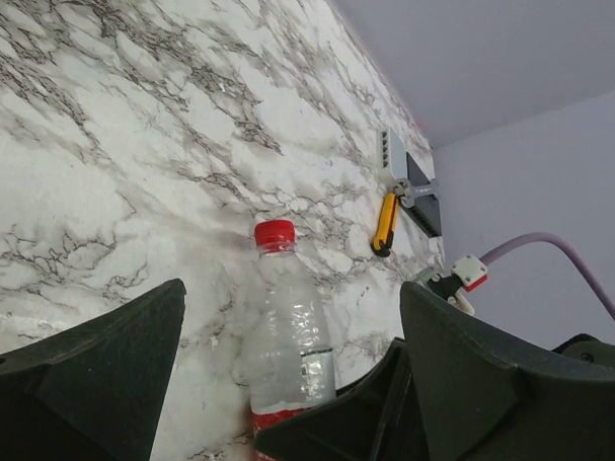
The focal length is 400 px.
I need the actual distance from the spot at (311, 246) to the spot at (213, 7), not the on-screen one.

That's roughly 25.1 cm.

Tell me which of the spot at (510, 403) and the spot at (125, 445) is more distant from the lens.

The spot at (125, 445), by depth.

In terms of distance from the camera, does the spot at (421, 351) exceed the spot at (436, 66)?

No

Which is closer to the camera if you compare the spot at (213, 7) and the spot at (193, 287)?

The spot at (193, 287) is the nearer one.

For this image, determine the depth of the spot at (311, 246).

Estimated at 42.6 cm.

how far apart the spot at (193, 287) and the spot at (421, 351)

Roughly 20.3 cm.

